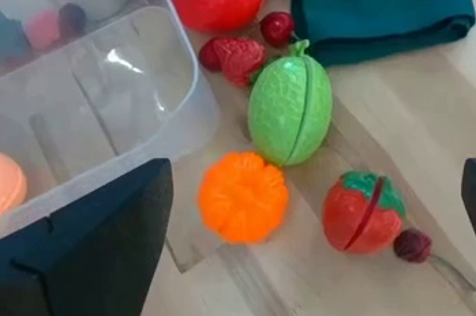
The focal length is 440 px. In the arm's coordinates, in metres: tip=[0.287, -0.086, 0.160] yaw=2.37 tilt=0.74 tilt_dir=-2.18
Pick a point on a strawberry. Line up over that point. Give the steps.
Strawberry: at (240, 51)
Going straight down, the gripper lands at: (345, 230)
Gap right in the image ≈ -0.063 m
Gap up in the image ≈ 0.112 m
Image right, in the arm's axes = (cos(yaw), sin(yaw)) = (cos(2.37), sin(2.37)) = (-0.717, 0.697)
Image up, in the arm's axes = (-sin(yaw), cos(yaw)) = (-0.697, -0.717)
Move = gap right × image right + gap up × image up = -0.063 × (-0.717, 0.697) + 0.112 × (-0.697, -0.717) = (-0.033, -0.124) m
Goal = tip + move = (0.287, -0.086) + (-0.033, -0.124) = (0.254, -0.210) m
Length of the move = √((-0.033)² + (-0.124)²) = 0.128 m
Already lined up (within 0.02 m)? 0.128 ≥ 0.02, so no
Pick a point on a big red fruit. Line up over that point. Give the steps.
Big red fruit: at (364, 210)
Going straight down, the gripper lands at: (345, 230)
Gap right in the image ≈ 0.009 m
Gap up in the image ≈ 0.009 m
Image right, in the arm's axes = (cos(yaw), sin(yaw)) = (cos(2.37), sin(2.37)) = (-0.717, 0.697)
Image up, in the arm's axes = (-sin(yaw), cos(yaw)) = (-0.697, -0.717)
Move = gap right × image right + gap up × image up = 0.009 × (-0.717, 0.697) + 0.009 × (-0.697, -0.717) = (-0.013, 0.000) m
Goal = tip + move = (0.287, -0.086) + (-0.013, 0.000) = (0.274, -0.086) m
Length of the move = √((-0.013)² + 0.000²) = 0.013 m
Already lined up (within 0.02 m)? 0.013 < 0.02, so yes
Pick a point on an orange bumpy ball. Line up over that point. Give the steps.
Orange bumpy ball: at (243, 191)
Going straight down, the gripper lands at: (345, 230)
Gap right in the image ≈ -0.056 m
Gap up in the image ≈ 0.021 m
Image right, in the arm's axes = (cos(yaw), sin(yaw)) = (cos(2.37), sin(2.37)) = (-0.717, 0.697)
Image up, in the arm's axes = (-sin(yaw), cos(yaw)) = (-0.697, -0.717)
Move = gap right × image right + gap up × image up = -0.056 × (-0.717, 0.697) + 0.021 × (-0.697, -0.717) = (0.026, -0.054) m
Goal = tip + move = (0.287, -0.086) + (0.026, -0.054) = (0.313, -0.140) m
Length of the move = √(0.026² + (-0.054)²) = 0.060 m
Already lined up (within 0.02 m)? 0.060 ≥ 0.02, so no
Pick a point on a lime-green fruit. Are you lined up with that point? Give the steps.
Lime-green fruit: at (292, 94)
Going straight down, the gripper lands at: (345, 230)
Gap right in the image ≈ -0.027 m
Gap up in the image ≈ 0.074 m
Image right, in the arm's axes = (cos(yaw), sin(yaw)) = (cos(2.37), sin(2.37)) = (-0.717, 0.697)
Image up, in the arm's axes = (-sin(yaw), cos(yaw)) = (-0.697, -0.717)
Move = gap right × image right + gap up × image up = -0.027 × (-0.717, 0.697) + 0.074 × (-0.697, -0.717) = (-0.032, -0.072) m
Goal = tip + move = (0.287, -0.086) + (-0.032, -0.072) = (0.255, -0.158) m
Length of the move = √((-0.032)² + (-0.072)²) = 0.079 m
Lined up (within 0.02 m)? 0.079 ≥ 0.02, so no
